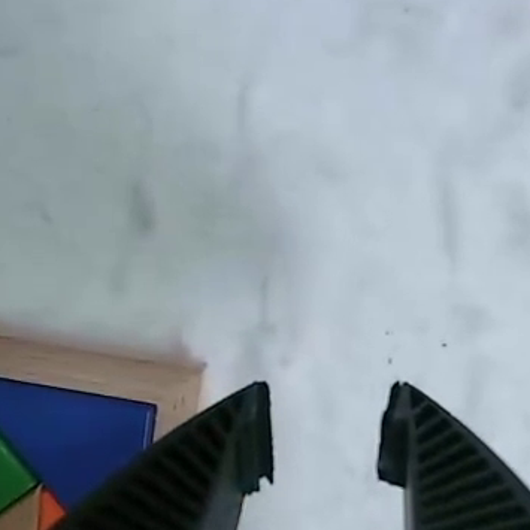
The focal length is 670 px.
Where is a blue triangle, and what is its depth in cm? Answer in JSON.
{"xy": [75, 436], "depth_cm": 16.5}
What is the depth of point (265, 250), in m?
0.17
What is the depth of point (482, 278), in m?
0.17
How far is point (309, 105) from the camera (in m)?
0.16
